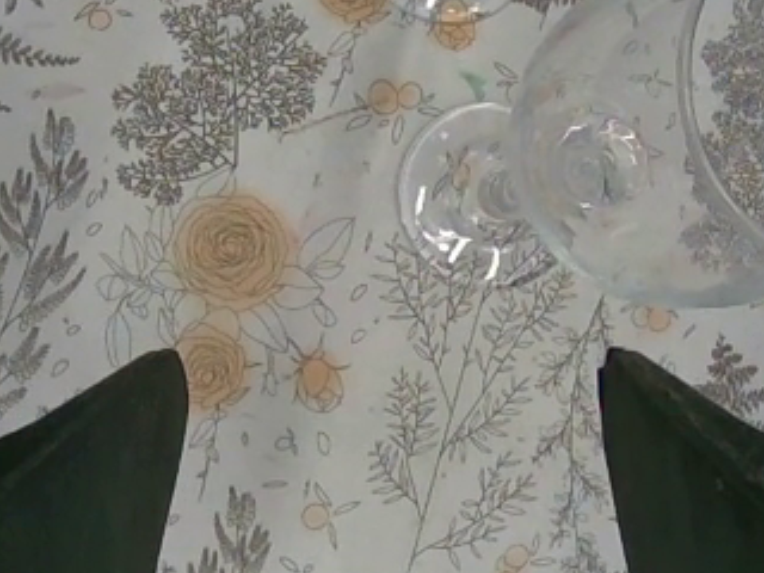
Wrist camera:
The lateral offset of the patterned cloth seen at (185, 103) from the gripper fingertips is 7.4 centimetres left.
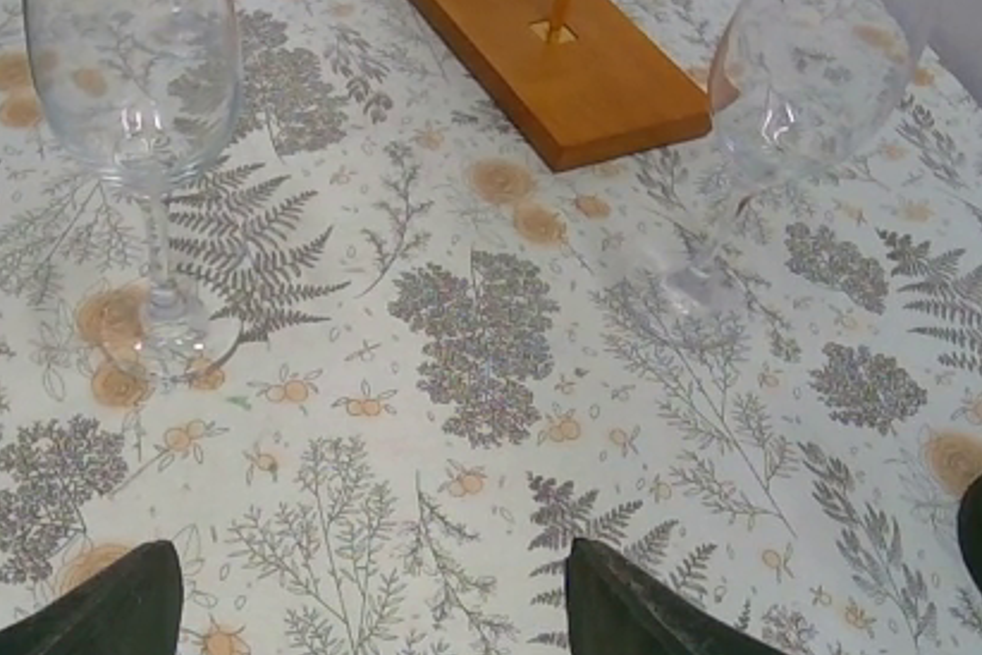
The lateral offset of the patterned cloth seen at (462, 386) from the gripper fingertips is 4.0 centimetres right.
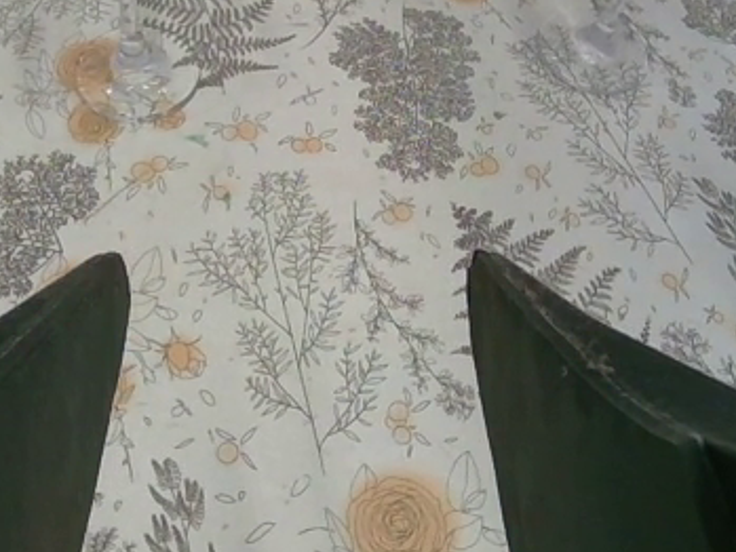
The lateral offset of the patterned cloth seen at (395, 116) from the gripper fingertips is 5.1 centimetres right.
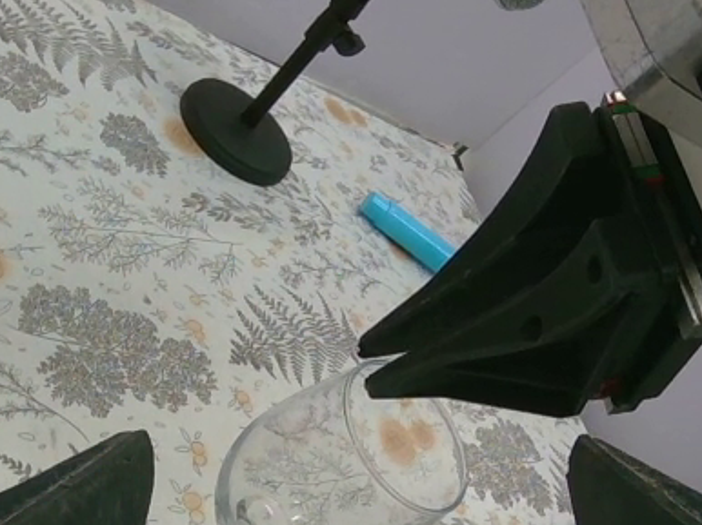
The lateral offset of the patterned cloth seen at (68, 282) from the gripper fingertips is 18.6 centimetres left.
